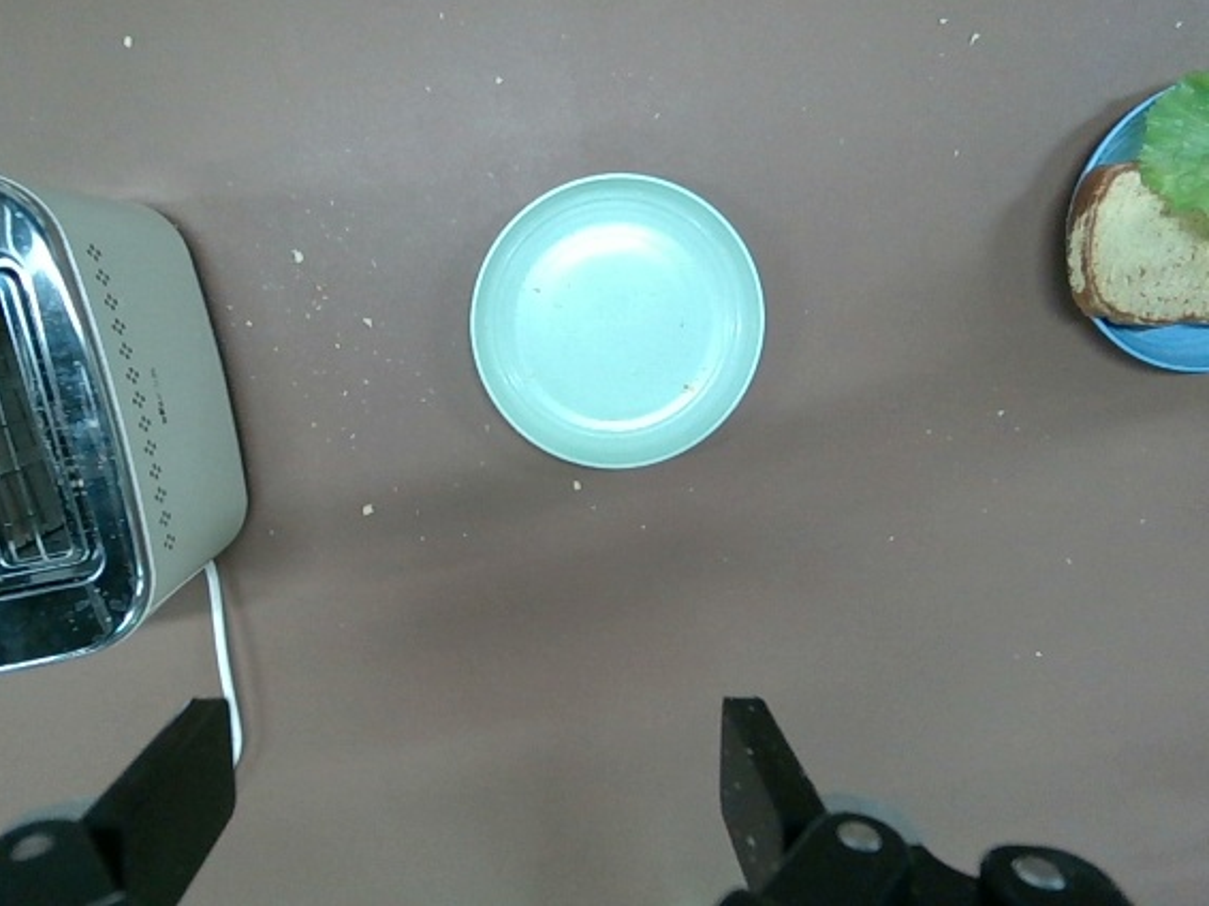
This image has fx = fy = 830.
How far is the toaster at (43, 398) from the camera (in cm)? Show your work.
Physical size: about 23.7 cm
Edges: (42, 192), (46, 662)
Size in pixels = sqrt((46 - 42)^2 + (662 - 192)^2) = 470 px
Distance from the camera = focal length * physical size / size in pixels = 830 * 23.7 / 470 = 41.9 cm
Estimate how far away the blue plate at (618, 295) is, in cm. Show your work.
Physical size: about 19.8 cm
Edges: (513, 425), (721, 217)
Size in pixels = sqrt((721 - 513)^2 + (425 - 217)^2) = 294 px
Distance from the camera = focal length * physical size / size in pixels = 830 * 19.8 / 294 = 55.9 cm
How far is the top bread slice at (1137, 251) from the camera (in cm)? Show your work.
Physical size: about 10.2 cm
Edges: (1137, 167), (1137, 323)
Size in pixels = 323 - 167 = 156 px
Distance from the camera = focal length * physical size / size in pixels = 830 * 10.2 / 156 = 54.3 cm
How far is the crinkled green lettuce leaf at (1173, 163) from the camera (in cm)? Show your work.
Physical size: about 8.0 cm
Edges: (1173, 88), (1173, 210)
Size in pixels = 210 - 88 = 122 px
Distance from the camera = focal length * physical size / size in pixels = 830 * 8.0 / 122 = 54.4 cm
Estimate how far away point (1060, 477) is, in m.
0.60
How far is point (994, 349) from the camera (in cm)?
58.8
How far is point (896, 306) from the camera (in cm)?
58.3
